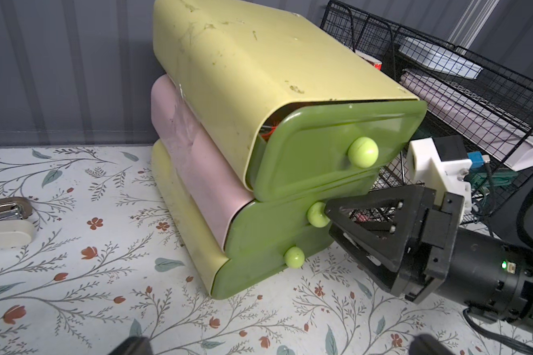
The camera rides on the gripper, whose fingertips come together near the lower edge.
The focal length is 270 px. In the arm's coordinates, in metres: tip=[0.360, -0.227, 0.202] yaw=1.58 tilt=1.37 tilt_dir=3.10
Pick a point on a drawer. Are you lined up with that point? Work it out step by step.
Drawer: pixel (309, 155)
Where the gripper would land, going straight down: below the image
Gap right in the image ≈ 0.025 m
Gap up in the image ≈ 0.127 m
Image right, in the arm's axes = (cos(yaw), sin(yaw)) = (cos(1.58), sin(1.58)) = (-0.009, 1.000)
Image up, in the arm's axes = (-sin(yaw), cos(yaw)) = (-1.000, -0.009)
Move = gap right × image right + gap up × image up = 0.025 × (-0.009, 1.000) + 0.127 × (-1.000, -0.009) = (-0.127, 0.024) m
Goal = tip + move = (0.360, -0.227) + (-0.127, 0.024) = (0.233, -0.203) m
Distance to move = √((-0.127)² + 0.024²) = 0.129 m
Lined up (within 0.02 m)? 0.129 ≥ 0.02, so no
